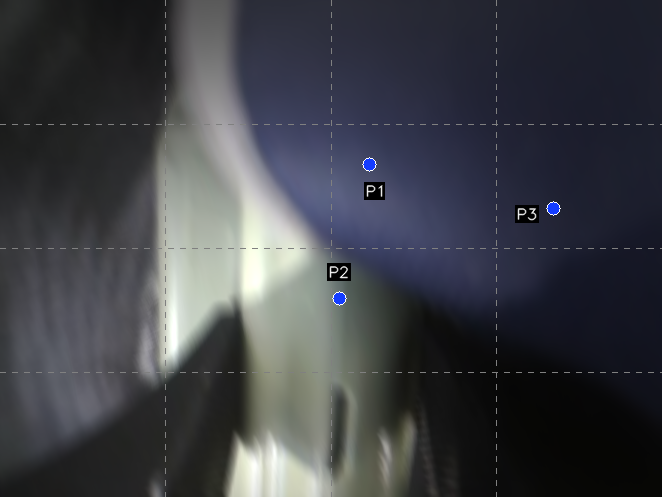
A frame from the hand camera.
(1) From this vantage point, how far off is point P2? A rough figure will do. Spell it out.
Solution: Three inches.
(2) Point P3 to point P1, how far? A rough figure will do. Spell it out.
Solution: One inch.
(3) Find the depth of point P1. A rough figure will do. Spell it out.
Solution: Three inches.
